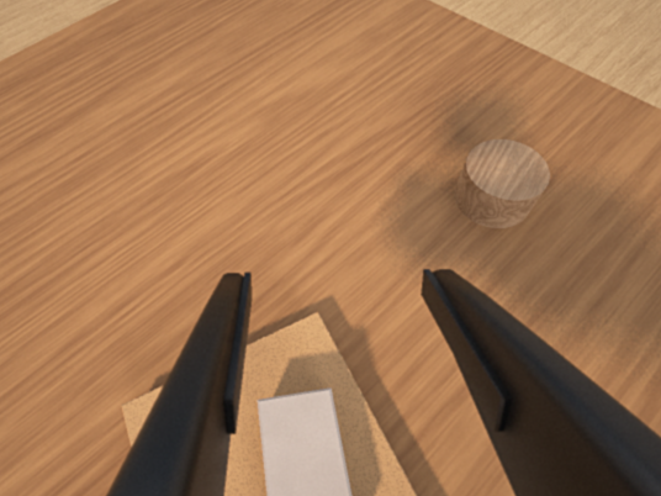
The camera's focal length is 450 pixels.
Distance of the block near column 303, row 454 from the gripper fingertips? (Unit: inches) Digits only. 5.3
How far off is the cylinder from the hand's fingertips? (Unit: inches) Digits only. 9.6
How far does the hand need to go straight ahead to be even with the spot at column 24, row 122? (Unit: inches) Digits only. 13.3
I want to know the distance between the gripper fingertips and the spot at column 598, row 149. (Unit: inches) Digits only. 13.6
How far must the jaws travel forward to reach the level of the spot at column 623, row 141? (Unit: inches) Digits only. 10.4
